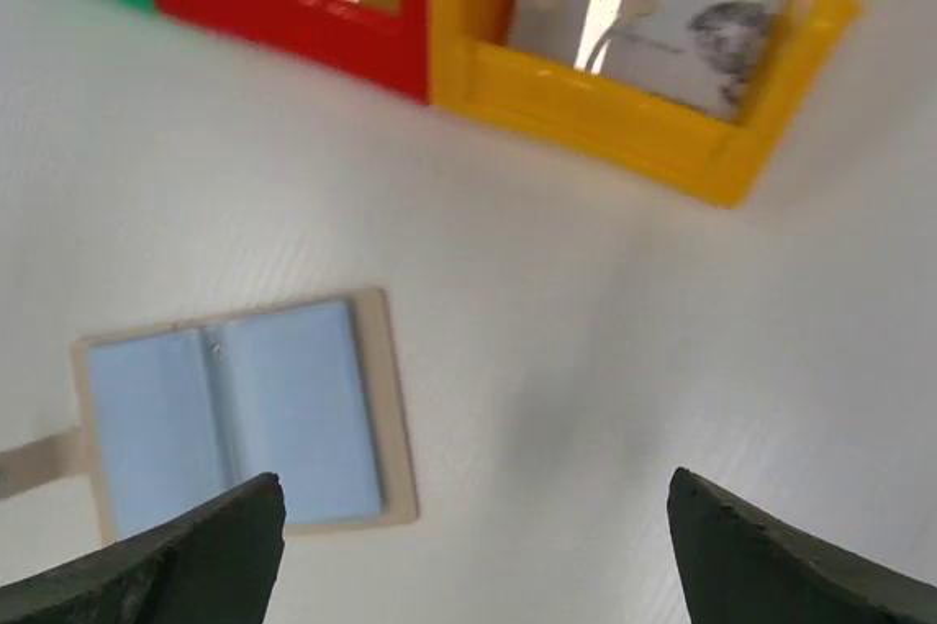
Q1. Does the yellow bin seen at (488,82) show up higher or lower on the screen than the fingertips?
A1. Higher.

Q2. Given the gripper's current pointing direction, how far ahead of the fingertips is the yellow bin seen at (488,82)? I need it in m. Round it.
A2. 0.15 meters.

